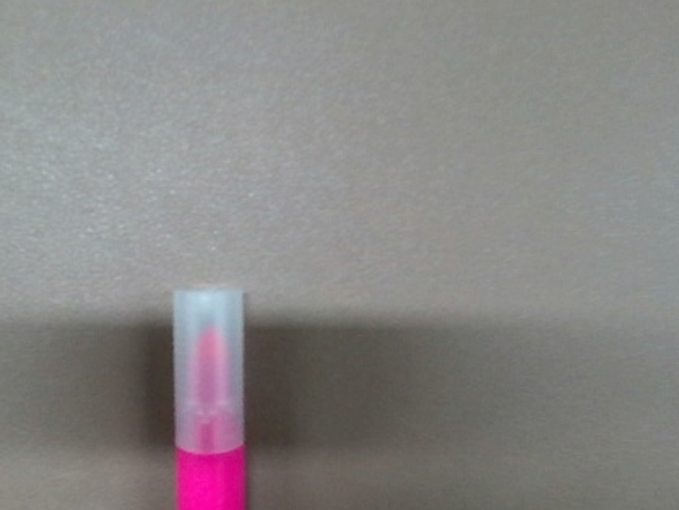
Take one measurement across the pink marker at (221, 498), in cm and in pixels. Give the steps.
Real span: about 1.5 cm
Edge pixels: (178, 499), (246, 498)
Span in pixels = sqrt((246 - 178)^2 + (499 - 498)^2) = 68 px
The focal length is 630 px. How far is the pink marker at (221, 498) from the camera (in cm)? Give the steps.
Distance = focal length * real span / span in pixels = 630 * 1.5 / 68 = 13.9 cm
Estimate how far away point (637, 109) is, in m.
0.14
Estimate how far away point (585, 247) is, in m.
0.14
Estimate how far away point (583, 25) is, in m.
0.14
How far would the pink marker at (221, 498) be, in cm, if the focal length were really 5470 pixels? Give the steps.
Distance = focal length * real span / span in pixels = 5470 * 1.5 / 68 = 120.7 cm
